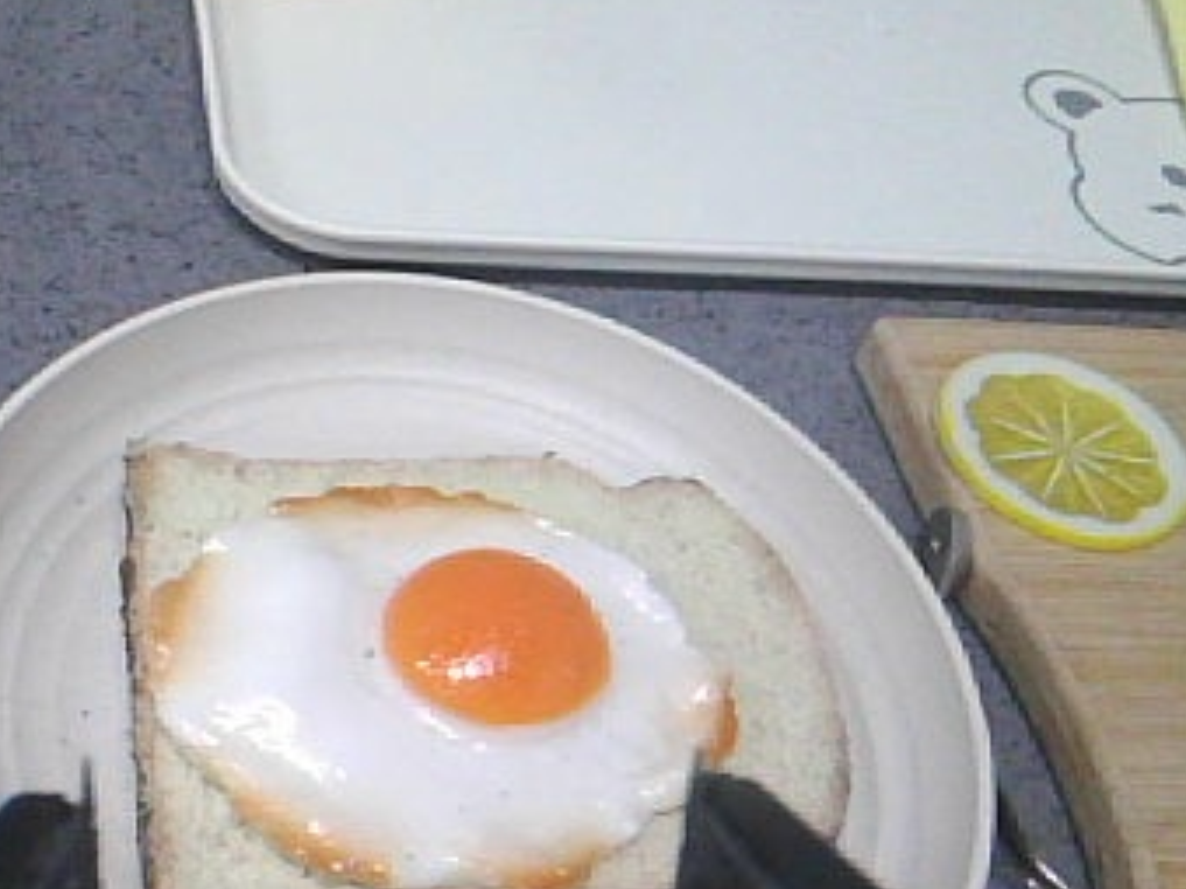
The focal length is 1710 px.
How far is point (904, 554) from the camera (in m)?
0.35
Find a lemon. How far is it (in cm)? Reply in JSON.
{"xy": [1054, 439], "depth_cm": 39.4}
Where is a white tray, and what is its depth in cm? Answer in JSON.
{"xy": [767, 29], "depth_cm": 53.0}
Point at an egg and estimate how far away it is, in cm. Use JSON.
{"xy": [432, 691], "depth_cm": 30.6}
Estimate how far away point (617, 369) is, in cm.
38.0
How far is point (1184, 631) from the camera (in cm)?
36.5
